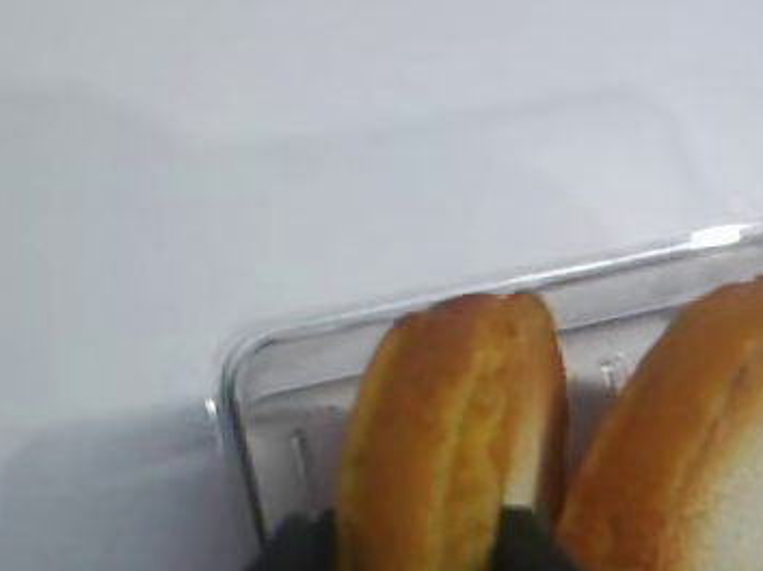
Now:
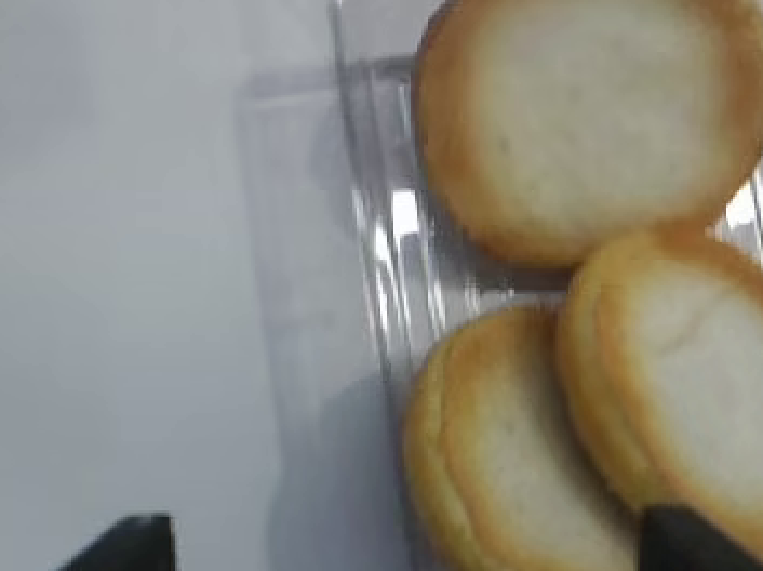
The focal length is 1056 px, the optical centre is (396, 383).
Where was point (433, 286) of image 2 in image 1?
out of view
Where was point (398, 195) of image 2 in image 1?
out of view
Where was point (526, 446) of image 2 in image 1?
out of view
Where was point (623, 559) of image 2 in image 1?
out of view
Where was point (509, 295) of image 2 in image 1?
out of view
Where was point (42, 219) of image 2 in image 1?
out of view
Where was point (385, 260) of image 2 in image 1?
out of view
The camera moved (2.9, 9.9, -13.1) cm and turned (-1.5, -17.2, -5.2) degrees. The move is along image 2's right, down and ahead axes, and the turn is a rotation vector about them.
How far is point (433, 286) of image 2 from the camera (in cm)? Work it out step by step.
Same point in image 1: out of view, so can't triangulate
Depth ≈ 32.1 cm
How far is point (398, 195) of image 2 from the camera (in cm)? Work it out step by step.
Same point in image 1: out of view, so can't triangulate
Depth ≈ 32.4 cm
